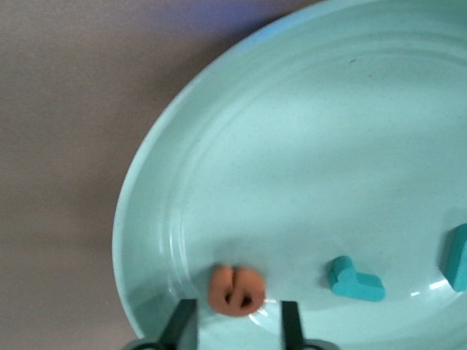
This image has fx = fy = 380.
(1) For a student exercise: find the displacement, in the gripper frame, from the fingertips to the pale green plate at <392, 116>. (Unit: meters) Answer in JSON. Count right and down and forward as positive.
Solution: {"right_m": 0.057, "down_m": -0.087, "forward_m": -0.015}
